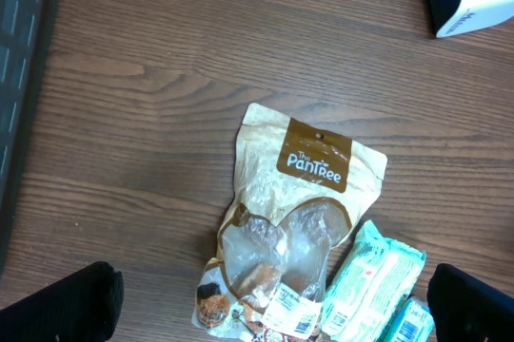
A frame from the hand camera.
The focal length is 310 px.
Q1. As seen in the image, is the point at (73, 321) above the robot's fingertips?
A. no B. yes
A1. A

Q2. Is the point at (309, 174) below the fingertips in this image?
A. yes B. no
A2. B

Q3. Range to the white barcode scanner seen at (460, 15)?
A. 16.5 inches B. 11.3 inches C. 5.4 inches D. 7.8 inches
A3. B

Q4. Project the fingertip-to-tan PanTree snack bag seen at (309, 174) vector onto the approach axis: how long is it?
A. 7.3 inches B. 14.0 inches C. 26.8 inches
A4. A

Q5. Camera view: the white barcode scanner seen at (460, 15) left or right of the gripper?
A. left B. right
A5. B

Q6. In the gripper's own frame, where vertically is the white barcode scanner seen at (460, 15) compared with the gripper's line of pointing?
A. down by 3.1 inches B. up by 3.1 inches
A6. B

